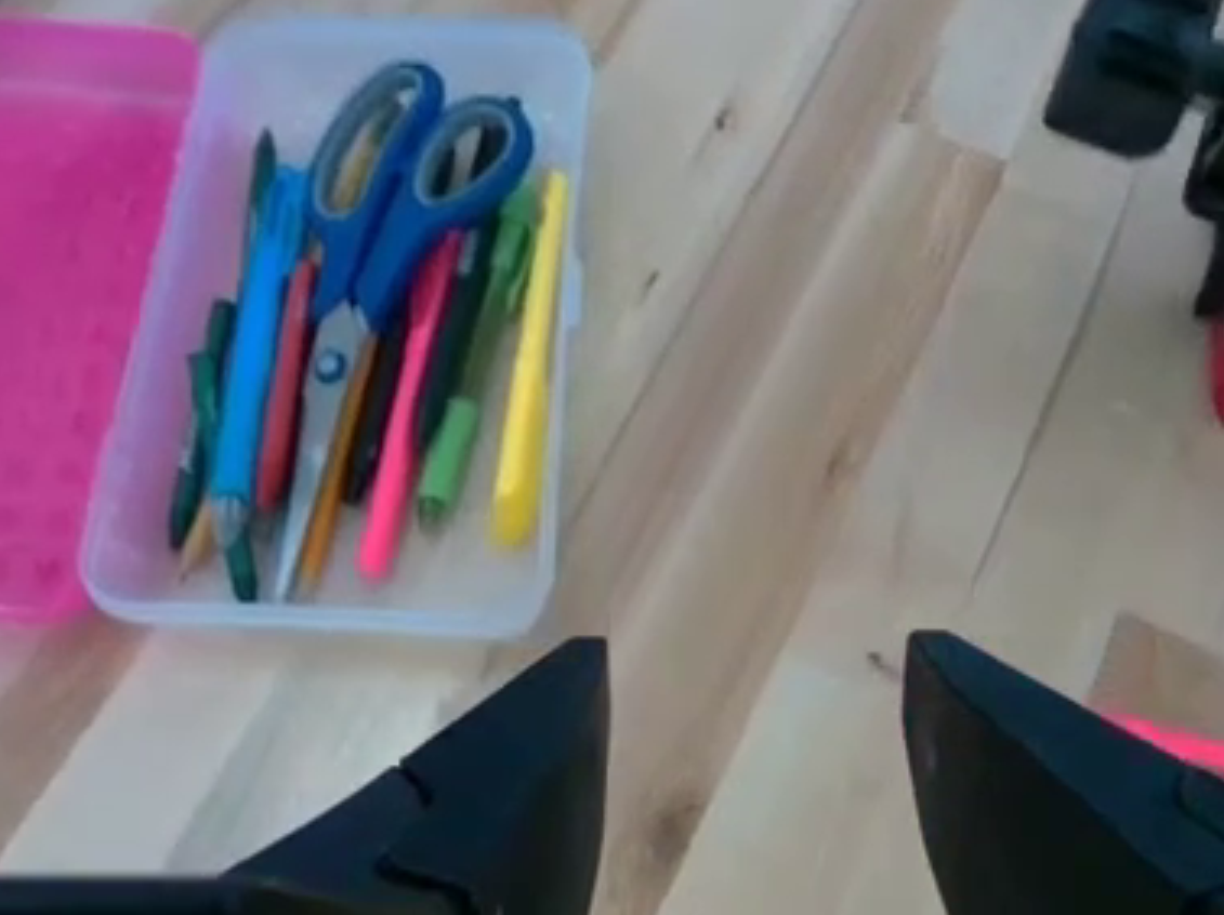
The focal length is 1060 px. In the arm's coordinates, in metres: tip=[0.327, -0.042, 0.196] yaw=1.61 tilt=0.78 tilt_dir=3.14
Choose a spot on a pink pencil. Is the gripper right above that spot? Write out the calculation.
Pink pencil: at (433, 283)
Spot straight below the gripper: (677, 874)
Offset right in the image ≈ -0.080 m
Offset up in the image ≈ 0.183 m
Image right, in the arm's axes = (cos(yaw), sin(yaw)) = (cos(1.61), sin(1.61)) = (-0.039, 0.999)
Image up, in the arm's axes = (-sin(yaw), cos(yaw)) = (-0.999, -0.039)
Move = offset right * image right + offset up * image up = -0.080 * (-0.039, 0.999) + 0.183 * (-0.999, -0.039) = (-0.180, -0.087) m
Target = tip + move = (0.327, -0.042) + (-0.180, -0.087) = (0.147, -0.129) m
Distance to move = sqrt((-0.180)^2 + (-0.087)^2) = 0.200 m
Lined up (within 0.02 m)? 0.200 >= 0.02, so no
